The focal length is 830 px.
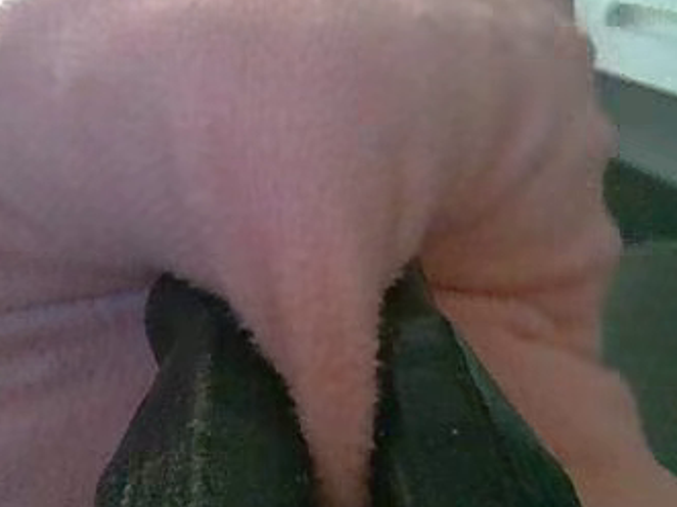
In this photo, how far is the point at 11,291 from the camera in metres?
0.10

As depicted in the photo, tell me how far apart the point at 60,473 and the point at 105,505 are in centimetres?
3.7

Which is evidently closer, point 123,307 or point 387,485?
point 387,485

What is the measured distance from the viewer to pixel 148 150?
0.244 ft

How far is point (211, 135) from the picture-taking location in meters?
0.07

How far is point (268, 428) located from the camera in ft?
0.21

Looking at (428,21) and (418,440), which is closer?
(418,440)

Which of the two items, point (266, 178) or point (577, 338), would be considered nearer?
point (266, 178)

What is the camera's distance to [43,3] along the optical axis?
88mm

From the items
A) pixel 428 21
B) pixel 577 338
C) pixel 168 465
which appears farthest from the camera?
pixel 577 338

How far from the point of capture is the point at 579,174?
0.13 m

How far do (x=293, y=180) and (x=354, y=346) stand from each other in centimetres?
1.4

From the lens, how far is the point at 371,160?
0.238ft

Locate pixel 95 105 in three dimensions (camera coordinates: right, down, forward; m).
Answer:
(-0.024, -0.014, 0.078)

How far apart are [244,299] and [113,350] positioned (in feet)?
0.13

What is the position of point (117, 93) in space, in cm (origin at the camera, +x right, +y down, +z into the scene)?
(-2.1, -1.5, 7.6)

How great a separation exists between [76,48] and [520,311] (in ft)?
0.26

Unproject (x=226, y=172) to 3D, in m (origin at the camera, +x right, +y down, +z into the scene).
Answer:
(-0.010, -0.007, 0.070)

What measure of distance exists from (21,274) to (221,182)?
0.04 m

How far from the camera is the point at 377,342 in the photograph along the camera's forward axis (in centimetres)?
6.8

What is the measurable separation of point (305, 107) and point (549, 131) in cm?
6.3

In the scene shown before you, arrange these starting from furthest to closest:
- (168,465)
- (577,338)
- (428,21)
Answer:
(577,338) > (428,21) > (168,465)

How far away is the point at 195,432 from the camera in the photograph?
0.06m
